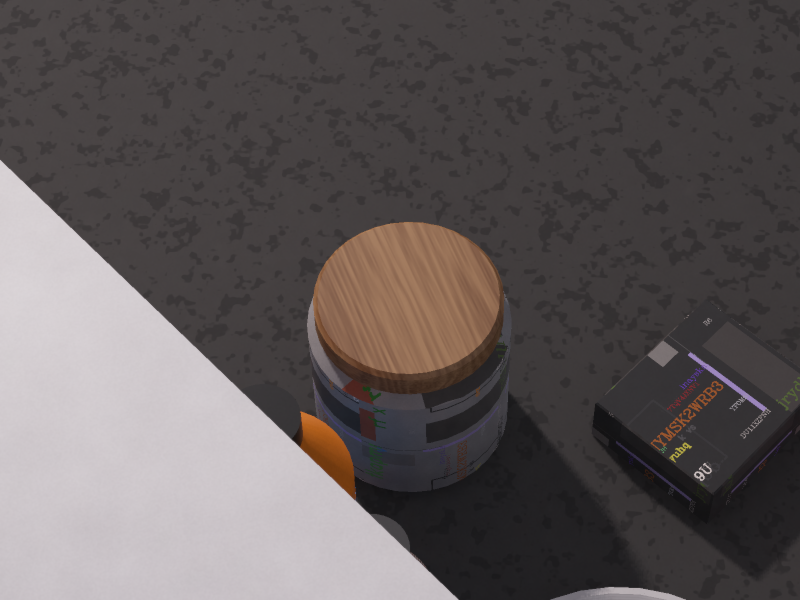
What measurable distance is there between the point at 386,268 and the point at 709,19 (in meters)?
0.302

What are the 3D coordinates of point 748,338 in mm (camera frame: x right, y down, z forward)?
(161, 18, 912)

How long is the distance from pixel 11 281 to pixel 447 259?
0.307 metres

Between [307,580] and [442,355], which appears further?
[442,355]

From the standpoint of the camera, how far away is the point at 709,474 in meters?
0.872

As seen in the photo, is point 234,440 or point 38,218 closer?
point 234,440

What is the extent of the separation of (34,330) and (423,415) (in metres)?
0.298

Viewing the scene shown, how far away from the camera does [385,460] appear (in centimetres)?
87.5

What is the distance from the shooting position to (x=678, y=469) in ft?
2.874

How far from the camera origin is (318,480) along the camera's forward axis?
54.0cm

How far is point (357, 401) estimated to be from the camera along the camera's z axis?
0.842 m

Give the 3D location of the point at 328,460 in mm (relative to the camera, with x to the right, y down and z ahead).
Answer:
(-28, 63, 771)

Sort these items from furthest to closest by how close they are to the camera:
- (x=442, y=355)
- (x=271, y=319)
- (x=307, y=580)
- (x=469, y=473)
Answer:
(x=271, y=319), (x=469, y=473), (x=442, y=355), (x=307, y=580)

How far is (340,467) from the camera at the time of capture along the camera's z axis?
0.777 m

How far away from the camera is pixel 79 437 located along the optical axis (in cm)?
54.9

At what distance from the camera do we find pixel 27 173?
1.011 m

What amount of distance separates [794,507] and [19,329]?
0.443 meters
